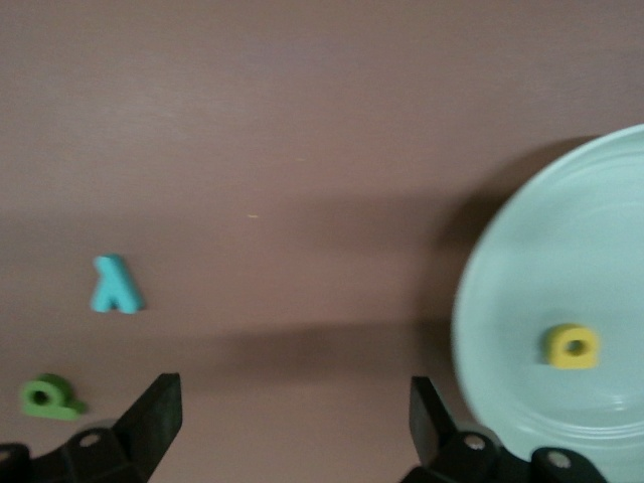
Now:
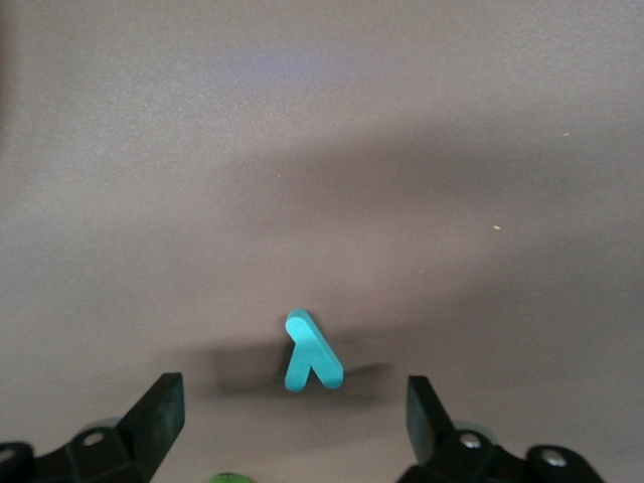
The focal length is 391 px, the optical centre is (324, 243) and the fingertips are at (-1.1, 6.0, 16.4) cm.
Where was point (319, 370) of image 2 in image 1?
[120, 300]
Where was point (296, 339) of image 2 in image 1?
[104, 274]
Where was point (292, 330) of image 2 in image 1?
[101, 266]
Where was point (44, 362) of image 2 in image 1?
out of view
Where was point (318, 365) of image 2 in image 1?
[120, 296]
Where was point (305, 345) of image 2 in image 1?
[111, 280]
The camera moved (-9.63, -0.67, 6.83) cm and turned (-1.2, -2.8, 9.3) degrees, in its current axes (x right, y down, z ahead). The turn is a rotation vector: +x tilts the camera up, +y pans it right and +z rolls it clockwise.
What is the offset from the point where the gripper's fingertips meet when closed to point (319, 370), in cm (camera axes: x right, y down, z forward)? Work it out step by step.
In image 1: (120, 300)
Lens distortion: small
Corrected for the turn = (120, 300) rotated by (1.2, 2.8, -9.3) degrees = (155, 320)
Parallax in x = 155 - 319 = -164 px
Pixels from centre = 155 - 324 = -169 px
Depth = (focal length * move right - pixels from centre * move ahead) / parallax = (391 * (-9.63) - (-169) * 6.83) / (-164) = (-3765.33 - (-1154.27)) / (-164) = -2611.06 / (-164) = 15.9 cm
Right of the camera = (x - centre x) * depth / focal length = (319 - 324) * 15.9 / 391 = -0.2 cm
Down from the camera = (y - centre y) * depth / focal length = (370 - 243) * 15.9 / 391 = 5.2 cm
Offset = (right, down, depth) - fingertips = (-0.2, 5.2, 15.9) - (-1.1, 6.0, 16.4) = (0.9, -0.8, -0.5) cm
If I closed now, would that point be between the fingertips? yes
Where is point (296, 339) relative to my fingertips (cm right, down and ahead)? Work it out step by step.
In image 1: (104, 274)
Lens distortion: small
Corrected for the turn = (104, 274) rotated by (1.2, 2.8, -9.3) degrees = (136, 298)
Parallax in x = 136 - 296 = -160 px
Pixels from centre = 136 - 324 = -188 px
Depth = (focal length * move right - pixels from centre * move ahead) / parallax = (391 * (-9.63) - (-188) * 6.83) / (-160) = (-3765.33 - (-1284.04)) / (-160) = -2481.29 / (-160) = 15.5 cm
Right of the camera = (x - centre x) * depth / focal length = (296 - 324) * 15.5 / 391 = -1.1 cm
Down from the camera = (y - centre y) * depth / focal length = (339 - 243) * 15.5 / 391 = 3.8 cm
Offset = (right, down, depth) - fingertips = (-1.1, 3.8, 15.5) - (-1.1, 6.0, 16.4) = (0.0, -2.2, -0.9) cm
If I closed now, would that point be between the fingertips? no
